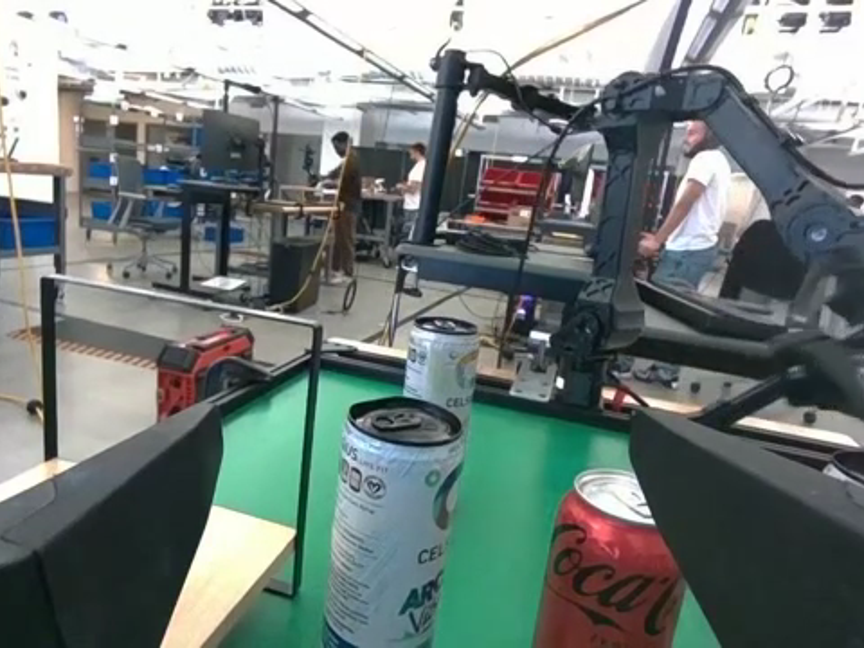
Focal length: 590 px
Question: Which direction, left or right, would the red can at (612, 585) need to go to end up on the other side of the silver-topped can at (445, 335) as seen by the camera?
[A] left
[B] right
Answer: A

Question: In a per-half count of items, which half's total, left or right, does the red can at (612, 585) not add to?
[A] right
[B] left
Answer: B

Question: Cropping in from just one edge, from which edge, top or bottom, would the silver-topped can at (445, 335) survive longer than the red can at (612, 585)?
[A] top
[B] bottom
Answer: B

